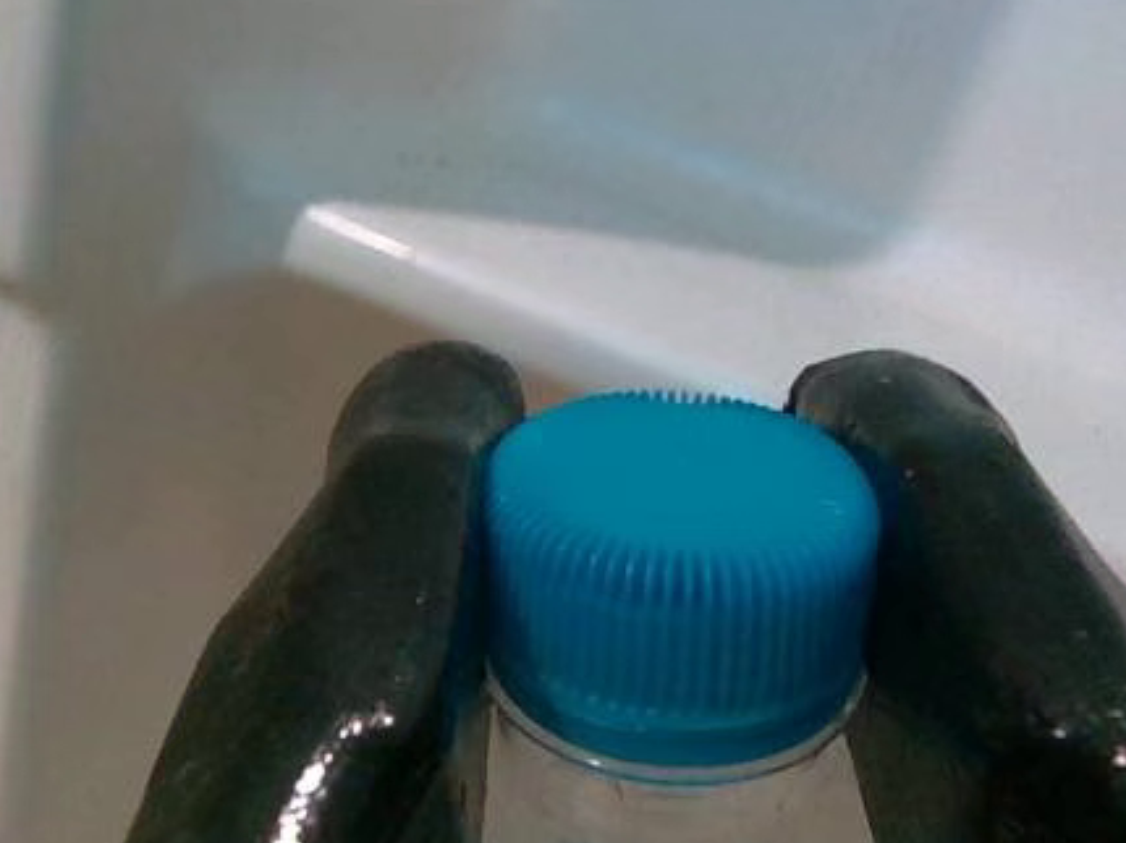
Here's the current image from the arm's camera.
(1) Grasp planning: width of the blue cap? Give it in mm.
Solution: My estimate is 25 mm.
(2) Depth estimate for the blue cap, please. Give it in mm.
Solution: Its depth is about 67 mm.
